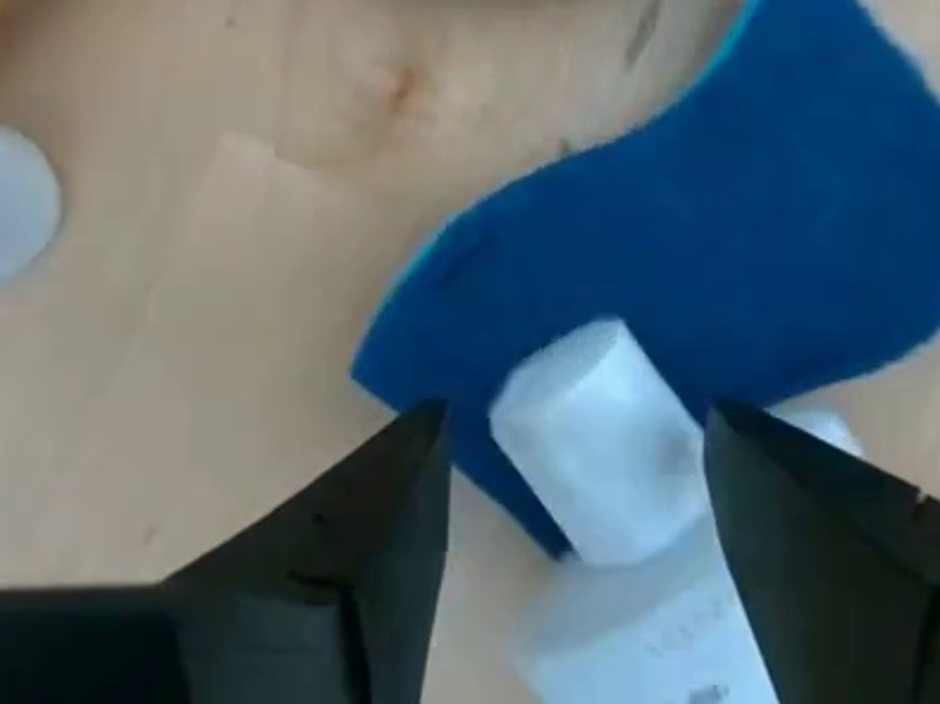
What's the camera depth reading for the blue sponge at x=743, y=244? (Unit: inches) No need to be exact.
About 5 in
State whether the blue sponge at x=743, y=244 appears left or right of the gripper.
Right
Teleop question: on the wrist feed, do I drive up or down to aim at the blue sponge at x=743, y=244?
Up
